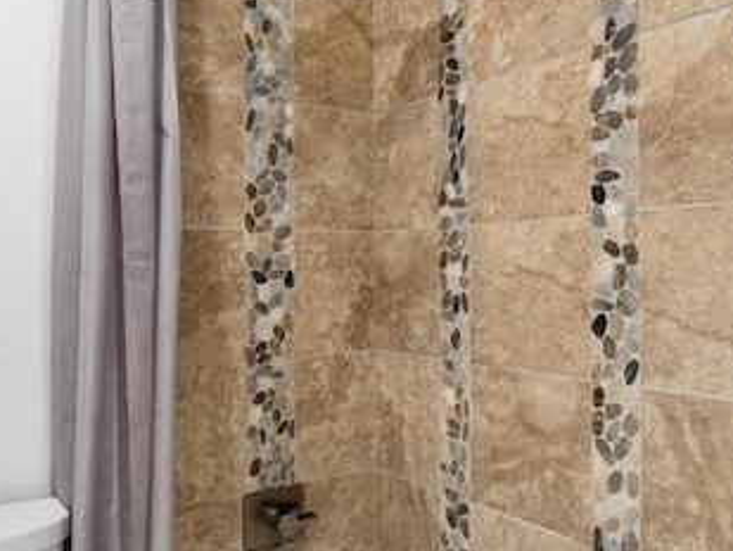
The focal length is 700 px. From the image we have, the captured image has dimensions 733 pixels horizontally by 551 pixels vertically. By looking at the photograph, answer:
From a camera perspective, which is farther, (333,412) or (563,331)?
(333,412)

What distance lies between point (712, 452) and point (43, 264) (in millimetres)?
1285

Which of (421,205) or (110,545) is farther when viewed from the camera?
(421,205)

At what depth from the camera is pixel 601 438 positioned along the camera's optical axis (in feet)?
4.44

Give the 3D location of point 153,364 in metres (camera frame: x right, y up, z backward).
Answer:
(-0.42, -0.17, -1.30)

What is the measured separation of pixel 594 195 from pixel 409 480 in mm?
833

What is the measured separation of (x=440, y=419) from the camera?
168 centimetres

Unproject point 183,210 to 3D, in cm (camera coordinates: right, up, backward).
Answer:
(-42, 15, -156)

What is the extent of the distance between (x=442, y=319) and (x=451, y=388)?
163 millimetres

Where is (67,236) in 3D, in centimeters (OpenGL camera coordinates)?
(-60, 8, -133)

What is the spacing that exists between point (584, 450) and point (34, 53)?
1.36 metres

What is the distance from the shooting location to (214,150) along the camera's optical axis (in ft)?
5.25

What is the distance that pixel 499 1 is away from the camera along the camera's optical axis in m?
1.57

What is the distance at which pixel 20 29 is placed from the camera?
137 cm

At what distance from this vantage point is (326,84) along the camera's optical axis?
180cm

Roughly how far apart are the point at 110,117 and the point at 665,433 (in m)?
1.15

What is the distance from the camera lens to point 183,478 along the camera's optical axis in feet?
5.04

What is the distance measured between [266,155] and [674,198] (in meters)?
0.88

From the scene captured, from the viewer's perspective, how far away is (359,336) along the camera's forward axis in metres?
1.85

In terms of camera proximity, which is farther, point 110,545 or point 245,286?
point 245,286

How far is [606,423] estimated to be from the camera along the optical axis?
1.35 meters
